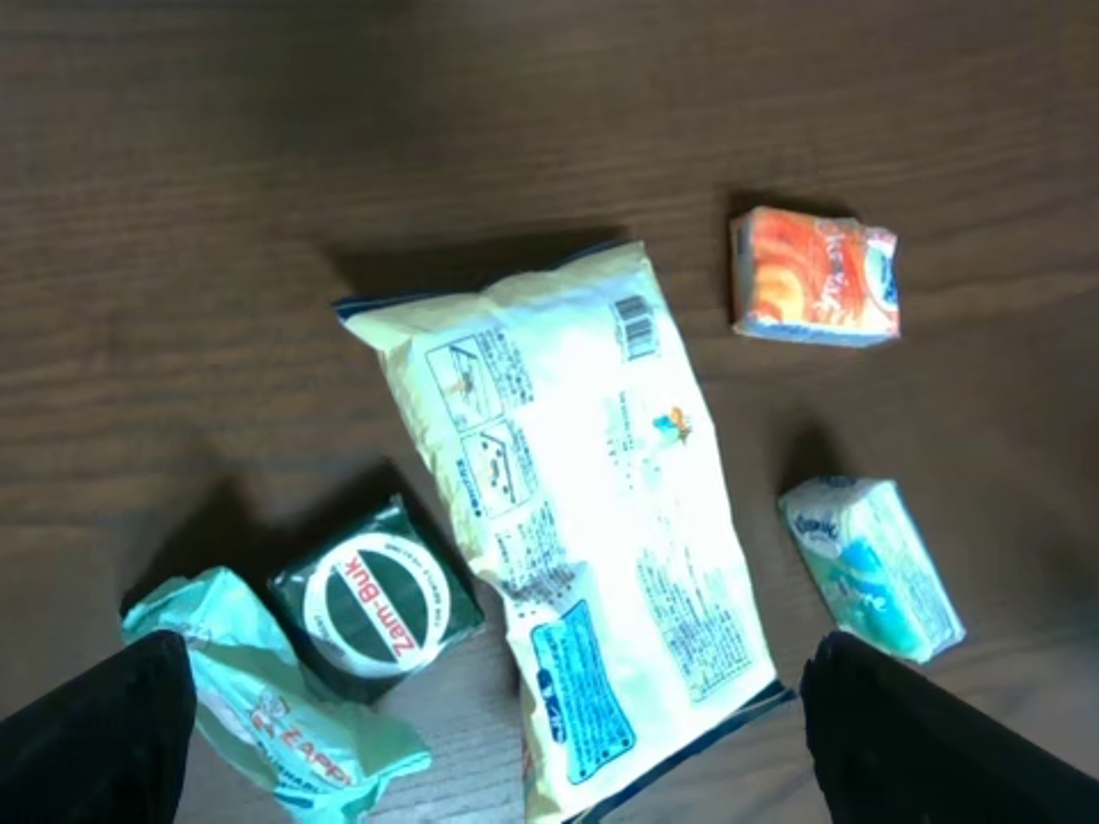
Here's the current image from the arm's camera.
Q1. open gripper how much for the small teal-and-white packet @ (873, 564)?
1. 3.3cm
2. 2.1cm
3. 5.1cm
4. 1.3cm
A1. 3

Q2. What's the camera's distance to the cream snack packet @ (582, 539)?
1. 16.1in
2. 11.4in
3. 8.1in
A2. 2

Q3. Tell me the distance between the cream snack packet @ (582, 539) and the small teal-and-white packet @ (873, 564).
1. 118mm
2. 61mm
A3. 1

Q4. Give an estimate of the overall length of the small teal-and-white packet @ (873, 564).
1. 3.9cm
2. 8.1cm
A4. 2

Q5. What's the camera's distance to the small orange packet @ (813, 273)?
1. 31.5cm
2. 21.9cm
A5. 1

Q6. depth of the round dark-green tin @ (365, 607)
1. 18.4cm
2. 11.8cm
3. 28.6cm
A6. 3

